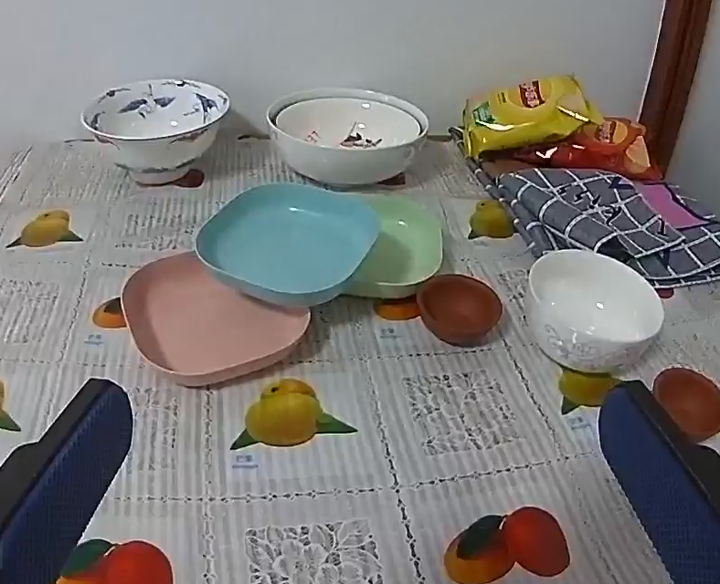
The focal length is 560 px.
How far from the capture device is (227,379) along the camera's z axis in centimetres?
41.4

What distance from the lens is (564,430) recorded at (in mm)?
395

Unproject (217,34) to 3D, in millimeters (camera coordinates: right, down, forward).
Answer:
(-184, -324, 646)

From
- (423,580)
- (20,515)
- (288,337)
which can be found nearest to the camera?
(20,515)

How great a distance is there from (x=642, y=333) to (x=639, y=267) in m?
0.129

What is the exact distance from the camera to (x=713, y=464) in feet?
0.261

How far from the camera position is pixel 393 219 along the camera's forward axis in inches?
23.26

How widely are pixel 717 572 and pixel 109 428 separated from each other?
10.9 centimetres

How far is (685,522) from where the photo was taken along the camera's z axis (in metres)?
0.077

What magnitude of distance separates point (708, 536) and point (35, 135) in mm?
827

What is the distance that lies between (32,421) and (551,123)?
2.121 feet

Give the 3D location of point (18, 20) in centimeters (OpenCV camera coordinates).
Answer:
(-44.8, -33.7, 56.8)

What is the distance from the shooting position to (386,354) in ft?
1.471

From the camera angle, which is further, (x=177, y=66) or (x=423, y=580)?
(x=177, y=66)

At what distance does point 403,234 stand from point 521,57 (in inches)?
14.72

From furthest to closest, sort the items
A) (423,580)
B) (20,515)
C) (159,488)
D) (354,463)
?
(354,463) → (159,488) → (423,580) → (20,515)

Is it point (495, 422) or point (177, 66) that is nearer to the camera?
point (495, 422)

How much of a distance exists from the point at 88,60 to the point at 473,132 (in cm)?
51.5

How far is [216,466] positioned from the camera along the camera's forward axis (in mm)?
352

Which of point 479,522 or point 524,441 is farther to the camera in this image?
point 524,441

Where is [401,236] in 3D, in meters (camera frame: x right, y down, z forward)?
(0.043, -0.056, 0.575)

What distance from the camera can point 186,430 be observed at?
374 millimetres

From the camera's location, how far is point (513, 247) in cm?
57.7
